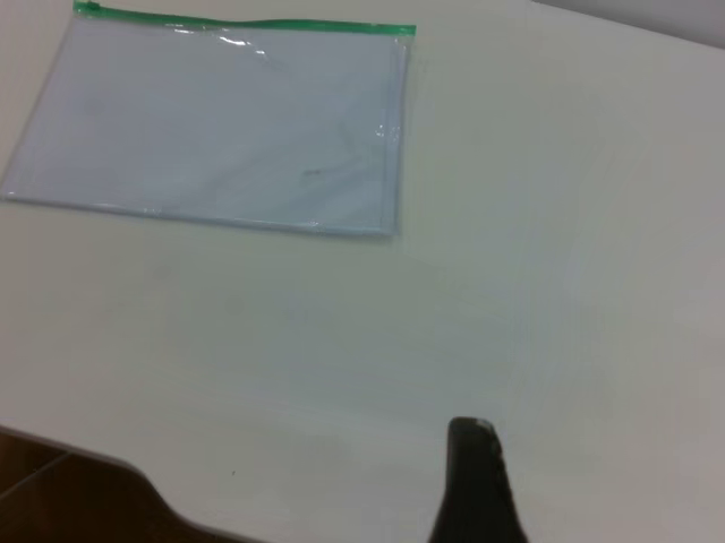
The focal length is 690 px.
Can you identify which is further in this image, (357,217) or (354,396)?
(357,217)

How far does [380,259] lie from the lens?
21.54 inches

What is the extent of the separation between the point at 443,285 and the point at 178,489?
24.3 centimetres

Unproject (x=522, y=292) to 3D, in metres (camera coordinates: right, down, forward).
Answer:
(0.131, 0.012, 0.542)

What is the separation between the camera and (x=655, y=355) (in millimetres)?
523

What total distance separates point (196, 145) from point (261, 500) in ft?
1.00

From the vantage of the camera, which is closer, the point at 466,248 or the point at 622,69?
the point at 466,248

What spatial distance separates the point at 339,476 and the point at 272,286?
15.3cm

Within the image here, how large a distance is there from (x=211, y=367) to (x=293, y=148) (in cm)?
21.3

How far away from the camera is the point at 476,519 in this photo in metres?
0.09

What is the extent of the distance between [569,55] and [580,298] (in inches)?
11.05

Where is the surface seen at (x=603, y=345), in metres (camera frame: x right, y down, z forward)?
(0.186, 0.052, 0.524)

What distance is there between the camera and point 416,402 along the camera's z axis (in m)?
0.49

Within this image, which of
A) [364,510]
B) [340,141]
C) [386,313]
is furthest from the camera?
[340,141]

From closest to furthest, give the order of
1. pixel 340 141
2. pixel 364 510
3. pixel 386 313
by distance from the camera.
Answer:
pixel 364 510 → pixel 386 313 → pixel 340 141

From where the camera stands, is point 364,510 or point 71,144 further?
point 71,144

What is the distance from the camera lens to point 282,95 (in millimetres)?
629

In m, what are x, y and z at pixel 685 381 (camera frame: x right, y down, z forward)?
(0.243, 0.077, 0.514)

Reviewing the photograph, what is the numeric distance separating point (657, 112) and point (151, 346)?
50.6 centimetres

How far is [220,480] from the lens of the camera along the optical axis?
44.9 centimetres

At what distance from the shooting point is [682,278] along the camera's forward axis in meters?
0.56

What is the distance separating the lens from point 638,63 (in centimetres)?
69.2

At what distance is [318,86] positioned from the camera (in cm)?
63.9
